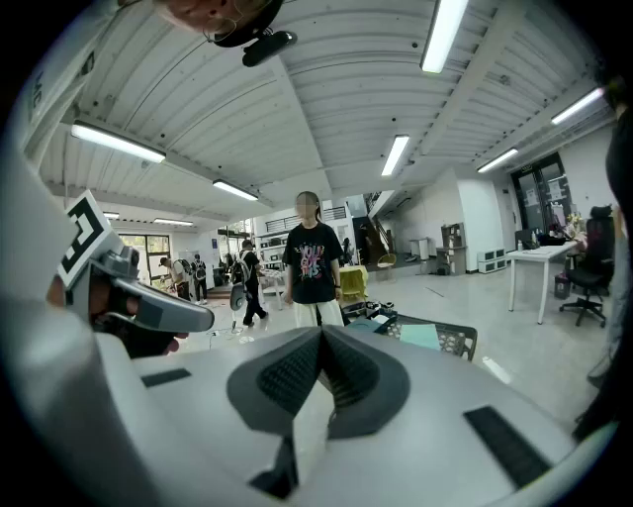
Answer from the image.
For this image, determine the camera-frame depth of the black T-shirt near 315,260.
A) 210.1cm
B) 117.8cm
B) 117.8cm
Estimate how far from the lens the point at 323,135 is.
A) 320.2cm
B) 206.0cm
B) 206.0cm
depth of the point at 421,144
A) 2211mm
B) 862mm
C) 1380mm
A) 2211mm
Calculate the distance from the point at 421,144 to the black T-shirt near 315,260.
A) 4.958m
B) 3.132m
B) 3.132m
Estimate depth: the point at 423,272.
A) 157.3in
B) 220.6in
A) 157.3in
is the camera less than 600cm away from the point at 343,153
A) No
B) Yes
B) Yes
